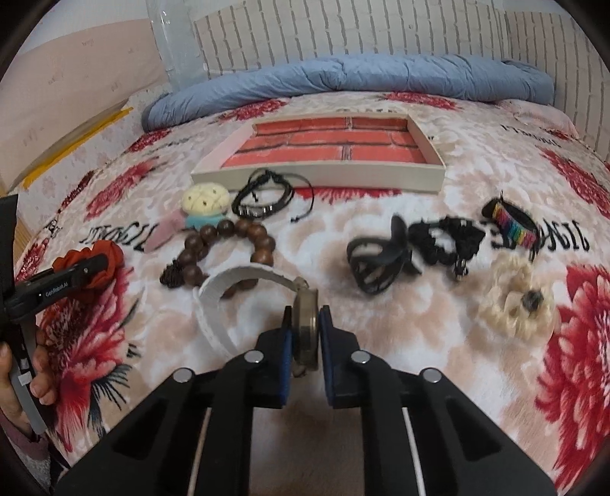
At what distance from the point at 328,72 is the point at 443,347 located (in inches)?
36.21

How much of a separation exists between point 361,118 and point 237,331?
431 mm

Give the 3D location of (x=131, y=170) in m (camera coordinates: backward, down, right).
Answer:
(-0.534, -0.240, -0.526)

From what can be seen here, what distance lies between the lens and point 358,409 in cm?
10.1

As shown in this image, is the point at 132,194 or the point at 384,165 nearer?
the point at 384,165

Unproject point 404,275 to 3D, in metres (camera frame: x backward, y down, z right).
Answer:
(-0.162, 0.018, 0.073)

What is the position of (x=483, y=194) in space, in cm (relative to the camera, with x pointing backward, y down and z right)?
(-23.0, -7.1, 22.6)

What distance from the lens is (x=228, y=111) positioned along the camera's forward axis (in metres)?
0.792

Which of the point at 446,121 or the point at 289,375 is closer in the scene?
the point at 289,375

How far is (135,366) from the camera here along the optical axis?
0.137 m

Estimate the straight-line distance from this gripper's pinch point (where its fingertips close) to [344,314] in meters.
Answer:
0.034

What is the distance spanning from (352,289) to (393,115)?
38.5 cm

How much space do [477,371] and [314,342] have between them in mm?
110

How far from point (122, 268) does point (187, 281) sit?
0.426 feet

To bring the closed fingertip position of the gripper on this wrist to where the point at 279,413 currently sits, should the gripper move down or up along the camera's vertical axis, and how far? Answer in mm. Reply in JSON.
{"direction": "down", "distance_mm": 53}

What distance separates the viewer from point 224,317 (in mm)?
167

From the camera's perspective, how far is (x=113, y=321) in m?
0.170

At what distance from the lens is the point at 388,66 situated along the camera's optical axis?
64.4 cm

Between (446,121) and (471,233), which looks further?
(446,121)

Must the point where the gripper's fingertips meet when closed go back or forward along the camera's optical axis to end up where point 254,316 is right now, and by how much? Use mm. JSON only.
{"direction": "forward", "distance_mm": 34}

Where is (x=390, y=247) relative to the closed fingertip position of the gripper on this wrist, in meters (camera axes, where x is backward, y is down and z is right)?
(-0.017, -0.038, 0.054)

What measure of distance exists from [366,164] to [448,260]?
13.5 cm

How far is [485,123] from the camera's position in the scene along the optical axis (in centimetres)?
40.8

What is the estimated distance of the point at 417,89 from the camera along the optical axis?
0.648 m

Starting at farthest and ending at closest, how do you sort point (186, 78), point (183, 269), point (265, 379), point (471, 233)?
1. point (186, 78)
2. point (183, 269)
3. point (471, 233)
4. point (265, 379)

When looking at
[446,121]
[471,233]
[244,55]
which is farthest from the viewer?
[244,55]

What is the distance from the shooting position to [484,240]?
0.586 ft
